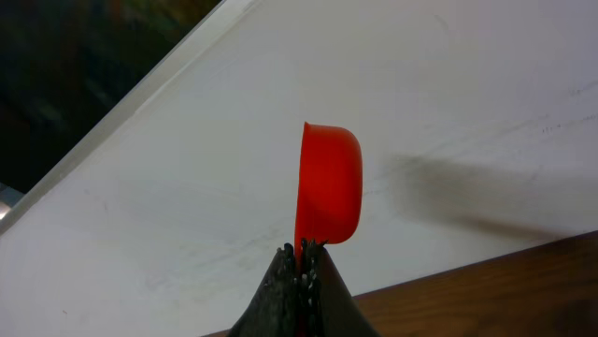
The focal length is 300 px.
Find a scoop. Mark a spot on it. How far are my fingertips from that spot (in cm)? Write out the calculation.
Where the fingertips would meet: pixel (295, 278), depth ~ 9.5 cm
Scoop: pixel (329, 197), depth ~ 10.5 cm
Ahead = object depth - fingertip depth = 10.5 - 9.5 = 1.0 cm
Right of the fingertips ~ 1.2 cm
Down from the fingertips ~ -2.4 cm
Straight-line distance = sqrt(ahead**2 + right**2 + down**2) = sqrt(1.0**2 + 1.2**2 + (-2.4)**2) = 2.9 cm
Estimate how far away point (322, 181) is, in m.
0.106
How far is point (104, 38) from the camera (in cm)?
155.5
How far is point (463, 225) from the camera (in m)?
0.322
